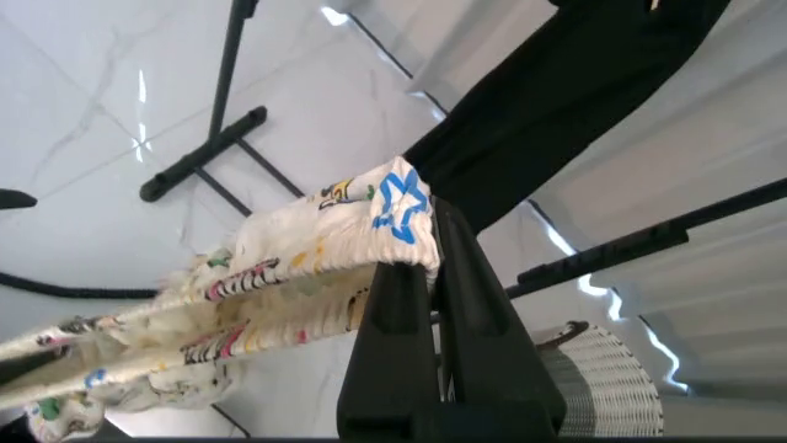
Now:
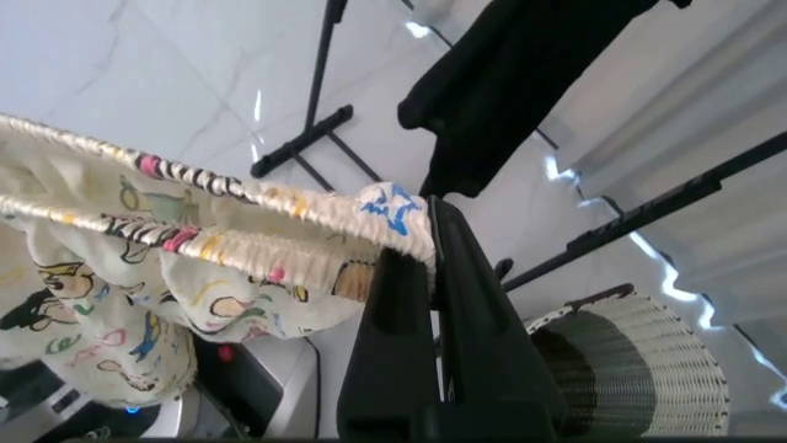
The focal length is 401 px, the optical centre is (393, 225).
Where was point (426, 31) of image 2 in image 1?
[344, 19]
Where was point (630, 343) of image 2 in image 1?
[570, 363]
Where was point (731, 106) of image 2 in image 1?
[648, 120]
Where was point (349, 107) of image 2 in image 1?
[262, 109]
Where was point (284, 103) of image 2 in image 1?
[179, 104]
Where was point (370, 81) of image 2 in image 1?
[284, 77]
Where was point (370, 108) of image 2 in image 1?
[286, 109]
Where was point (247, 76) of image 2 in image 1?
[127, 68]
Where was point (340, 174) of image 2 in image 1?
[255, 190]
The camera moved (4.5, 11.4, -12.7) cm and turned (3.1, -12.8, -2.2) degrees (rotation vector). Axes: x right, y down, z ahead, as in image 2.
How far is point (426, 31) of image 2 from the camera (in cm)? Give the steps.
Match in image 1: (344, 19)
Lens distortion: small
With the camera's turn undone = (344, 19) rotated by (-3.1, 12.8, 2.2) degrees = (441, 46)
Shift in x = 441 - 426 = 15 px
Pixels from centre = 441 - 393 = 48 px
Depth = (focal length × move right - pixels from centre × move ahead) / shift = (401 × 4.5 - 48 × (-12.7)) / 15 = (1804.5 - (-609.6)) / 15 = 2414.1 / 15 = 160.9 cm
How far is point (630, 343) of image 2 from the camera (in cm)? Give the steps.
Match in image 1: (570, 363)
Lens distortion: small
With the camera's turn undone = (570, 363) rotated by (-3.1, 12.8, 2.2) degrees = (690, 419)
Shift in y = 419 - 343 = 76 px
Pixels from centre = 419 - 225 = 194 px
Depth = (focal length × move down - pixels from centre × move ahead) / shift = (401 × 11.4 - 194 × (-12.7)) / 76 = (4571.4 - (-2463.8)) / 76 = 7035.2 / 76 = 92.6 cm
